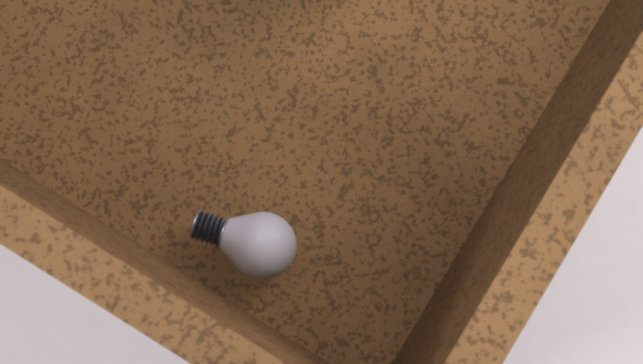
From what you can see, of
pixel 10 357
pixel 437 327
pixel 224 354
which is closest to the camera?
pixel 224 354

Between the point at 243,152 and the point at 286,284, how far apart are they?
0.178 ft

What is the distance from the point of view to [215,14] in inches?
15.82

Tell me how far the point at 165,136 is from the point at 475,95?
12.3cm

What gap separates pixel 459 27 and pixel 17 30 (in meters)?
0.175

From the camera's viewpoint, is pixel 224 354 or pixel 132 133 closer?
pixel 224 354

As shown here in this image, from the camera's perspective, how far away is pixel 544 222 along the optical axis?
10.89 inches

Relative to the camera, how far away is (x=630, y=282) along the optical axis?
395 mm

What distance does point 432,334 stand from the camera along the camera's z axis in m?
0.327

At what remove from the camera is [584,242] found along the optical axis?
39.6cm

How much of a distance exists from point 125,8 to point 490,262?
18.8 cm

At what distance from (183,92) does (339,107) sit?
62mm

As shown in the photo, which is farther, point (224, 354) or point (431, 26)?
point (431, 26)

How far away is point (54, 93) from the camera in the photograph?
0.398m

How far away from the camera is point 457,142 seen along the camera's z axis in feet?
1.303

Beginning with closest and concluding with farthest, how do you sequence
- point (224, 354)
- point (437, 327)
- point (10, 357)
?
point (224, 354) → point (437, 327) → point (10, 357)

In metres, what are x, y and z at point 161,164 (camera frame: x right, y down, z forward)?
(-0.063, -0.007, 0.395)

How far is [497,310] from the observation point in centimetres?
27.4

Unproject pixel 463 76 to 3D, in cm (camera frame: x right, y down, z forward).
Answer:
(5.6, -4.2, 40.0)

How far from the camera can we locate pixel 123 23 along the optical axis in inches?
15.79

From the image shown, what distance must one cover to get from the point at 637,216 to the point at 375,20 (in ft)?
0.424

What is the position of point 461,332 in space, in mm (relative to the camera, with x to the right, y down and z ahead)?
(38, 41, 276)

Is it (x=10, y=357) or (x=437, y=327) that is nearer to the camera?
(x=437, y=327)
